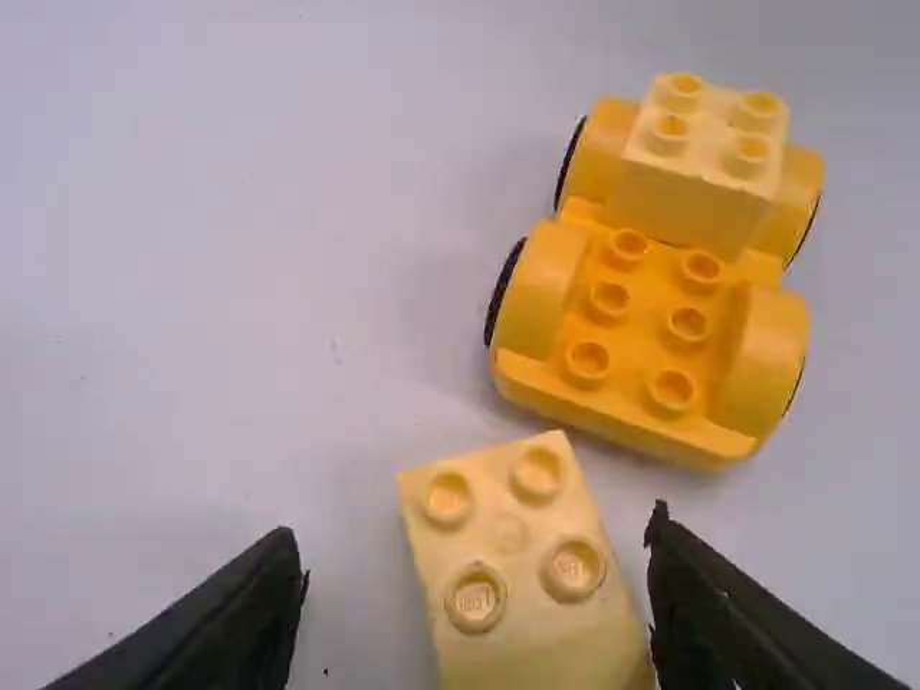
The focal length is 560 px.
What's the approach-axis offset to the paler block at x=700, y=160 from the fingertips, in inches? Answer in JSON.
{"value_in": 2.0}
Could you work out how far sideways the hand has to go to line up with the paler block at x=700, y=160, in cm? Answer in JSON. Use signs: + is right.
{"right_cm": 4.7}
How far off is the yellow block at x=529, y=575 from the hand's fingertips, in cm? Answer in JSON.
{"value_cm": 1.1}
